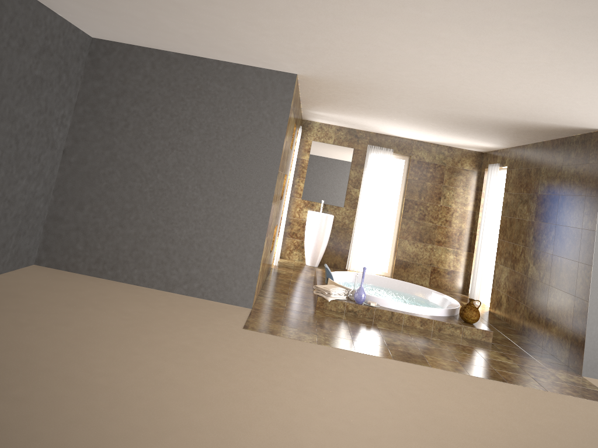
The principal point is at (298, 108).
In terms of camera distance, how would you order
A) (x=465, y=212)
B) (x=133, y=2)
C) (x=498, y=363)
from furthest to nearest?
(x=465, y=212)
(x=498, y=363)
(x=133, y=2)

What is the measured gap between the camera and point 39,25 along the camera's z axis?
4.60 metres

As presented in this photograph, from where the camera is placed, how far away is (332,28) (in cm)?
374

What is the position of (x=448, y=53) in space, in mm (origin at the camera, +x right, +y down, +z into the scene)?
(1122, -412, 3796)

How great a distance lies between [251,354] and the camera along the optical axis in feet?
12.6

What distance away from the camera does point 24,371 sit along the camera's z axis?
114 inches

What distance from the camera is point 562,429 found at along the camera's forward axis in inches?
140

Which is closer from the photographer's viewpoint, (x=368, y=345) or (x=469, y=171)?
(x=368, y=345)

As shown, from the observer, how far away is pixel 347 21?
138 inches

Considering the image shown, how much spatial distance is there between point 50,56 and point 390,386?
13.7 feet

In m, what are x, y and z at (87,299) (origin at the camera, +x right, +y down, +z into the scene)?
(-1.86, 1.69, 4.45)

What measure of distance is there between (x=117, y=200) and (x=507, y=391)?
13.3 ft

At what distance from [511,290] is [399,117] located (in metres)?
2.82

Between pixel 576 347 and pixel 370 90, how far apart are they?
3.38 meters

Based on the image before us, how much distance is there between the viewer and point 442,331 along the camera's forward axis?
5672 millimetres

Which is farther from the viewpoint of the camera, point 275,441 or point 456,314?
point 456,314

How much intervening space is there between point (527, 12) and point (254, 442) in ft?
8.91

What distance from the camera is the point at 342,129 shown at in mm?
9263

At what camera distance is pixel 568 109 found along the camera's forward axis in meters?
4.83

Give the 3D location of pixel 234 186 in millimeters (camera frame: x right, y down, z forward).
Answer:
(-685, 832, 5354)

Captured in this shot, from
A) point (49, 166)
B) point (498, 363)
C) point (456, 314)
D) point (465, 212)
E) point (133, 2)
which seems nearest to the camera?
point (133, 2)

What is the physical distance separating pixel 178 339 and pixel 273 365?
758 millimetres

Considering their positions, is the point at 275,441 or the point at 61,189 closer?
the point at 275,441
